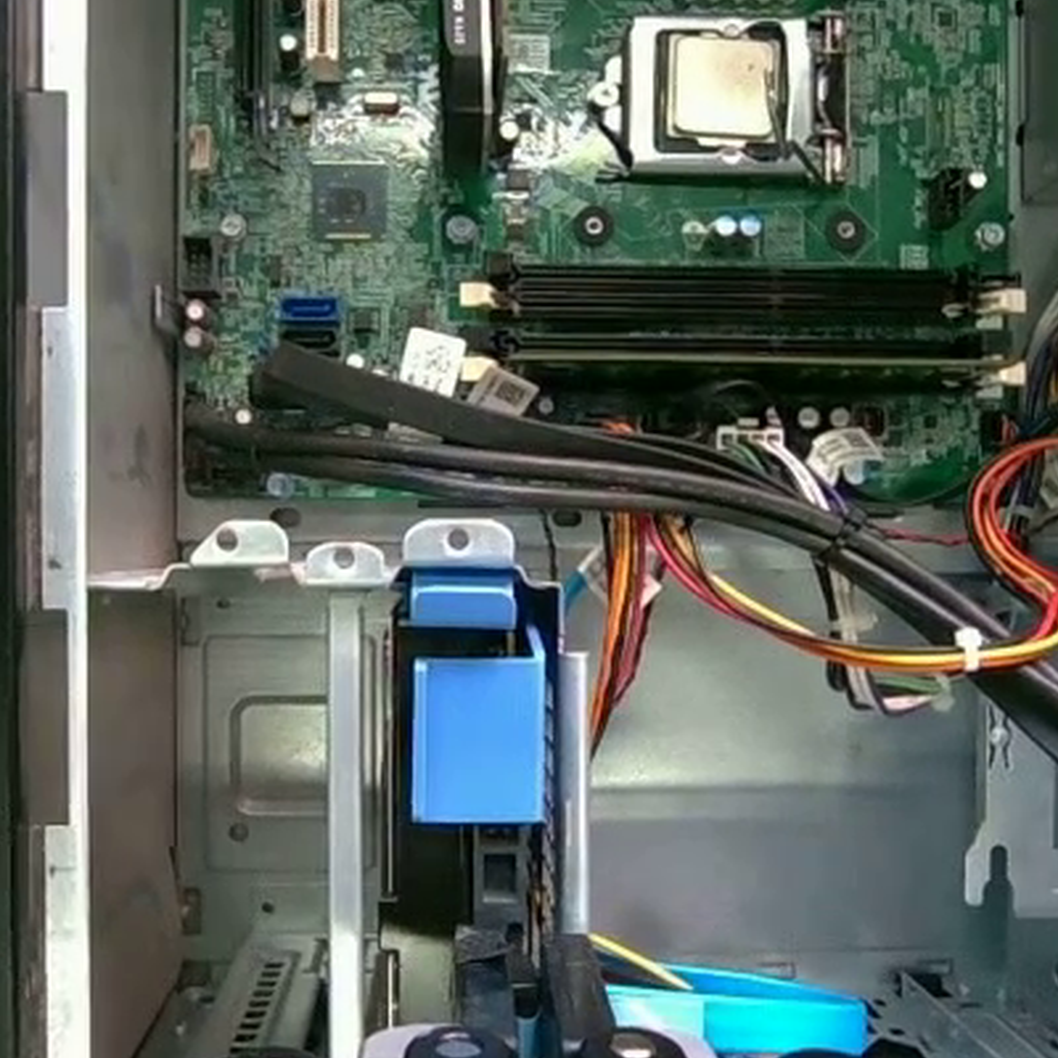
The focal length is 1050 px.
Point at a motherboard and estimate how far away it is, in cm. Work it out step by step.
Pixel: (580, 165)
Edges: (181, 202), (1009, 202)
Apparent size = 1009 - 181 = 828 px
Actual size ≈ 24.7 cm
Distance = focal length * actual size / apparent size = 1050 * 24.7 / 828 = 31.3 cm
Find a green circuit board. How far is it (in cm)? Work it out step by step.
Pixel: (927, 35)
Edges: (181, 161), (1006, 161)
Apparent size = 1006 - 181 = 825 px
Actual size ≈ 24.6 cm
Distance = focal length * actual size / apparent size = 1050 * 24.6 / 825 = 31.3 cm
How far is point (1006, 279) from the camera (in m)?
0.30
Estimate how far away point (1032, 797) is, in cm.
26.8
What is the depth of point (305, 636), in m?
0.32
